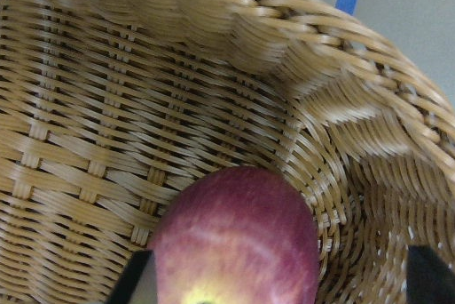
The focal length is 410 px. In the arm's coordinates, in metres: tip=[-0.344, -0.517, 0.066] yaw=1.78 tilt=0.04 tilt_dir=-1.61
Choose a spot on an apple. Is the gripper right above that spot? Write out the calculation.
Apple: at (233, 244)
Where the gripper would land: (278, 250)
Gap right in the picture ≈ -0.019 m
Gap up in the picture ≈ 0.004 m
Picture right, in the arm's axes = (cos(yaw), sin(yaw)) = (cos(1.78), sin(1.78)) = (-0.208, 0.978)
Picture up, in the arm's axes = (-sin(yaw), cos(yaw)) = (-0.978, -0.208)
Move = gap right × picture right + gap up × picture up = -0.019 × (-0.208, 0.978) + 0.004 × (-0.978, -0.208) = (0.000, -0.019) m
New position = tip + move = (-0.344, -0.517) + (0.000, -0.019) = (-0.344, -0.536) m
Distance to move = √(0.000² + (-0.019)²) = 0.019 m
Lined up (within 0.02 m)? 0.019 < 0.02, so yes
